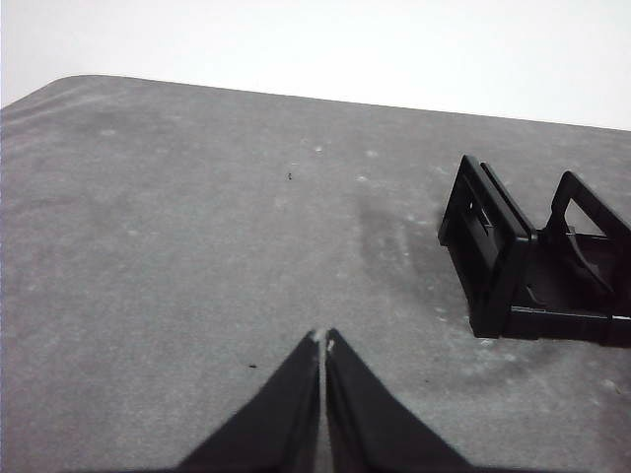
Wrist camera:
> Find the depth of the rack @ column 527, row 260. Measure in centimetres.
About 26.2 cm from the camera.
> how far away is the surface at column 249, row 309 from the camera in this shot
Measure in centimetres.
I'd estimate 29.5 cm.
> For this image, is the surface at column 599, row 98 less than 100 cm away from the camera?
yes
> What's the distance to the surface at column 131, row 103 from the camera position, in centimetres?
About 59.7 cm.
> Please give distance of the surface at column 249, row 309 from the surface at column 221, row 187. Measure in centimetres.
17.4 cm or so.
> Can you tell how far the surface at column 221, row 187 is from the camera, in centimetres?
The surface at column 221, row 187 sits about 43.2 cm away.
